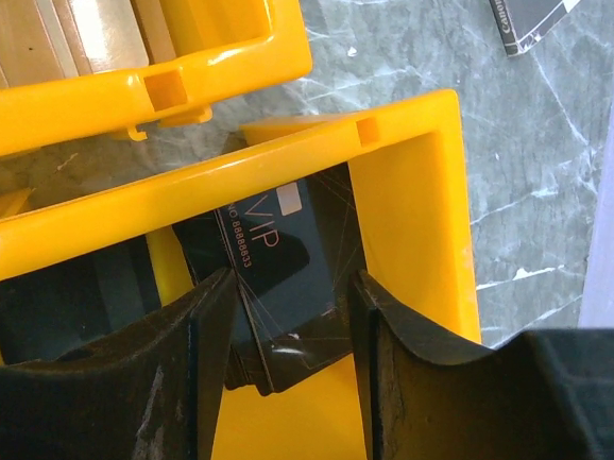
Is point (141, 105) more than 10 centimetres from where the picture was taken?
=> no
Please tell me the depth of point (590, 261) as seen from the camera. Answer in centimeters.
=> 34.0 centimetres
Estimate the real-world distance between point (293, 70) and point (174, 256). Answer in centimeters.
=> 9.8 centimetres
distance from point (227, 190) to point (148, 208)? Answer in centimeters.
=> 1.7 centimetres
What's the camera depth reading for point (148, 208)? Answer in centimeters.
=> 8.4 centimetres
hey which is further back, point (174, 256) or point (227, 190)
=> point (174, 256)
